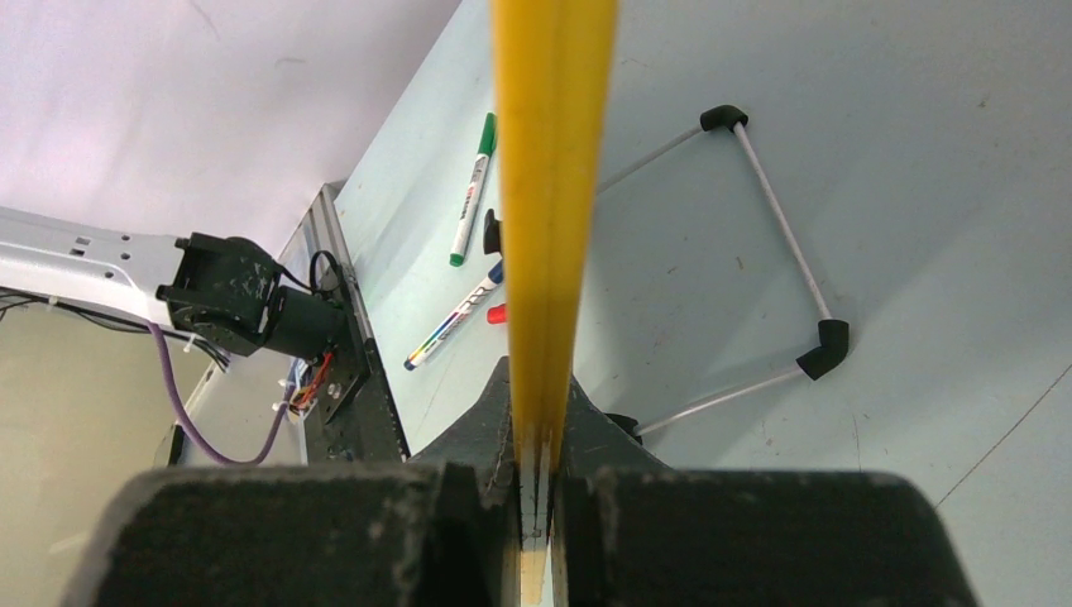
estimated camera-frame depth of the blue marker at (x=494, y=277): 37.9 centimeters
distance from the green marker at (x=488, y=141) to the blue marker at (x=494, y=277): 14.7 centimeters
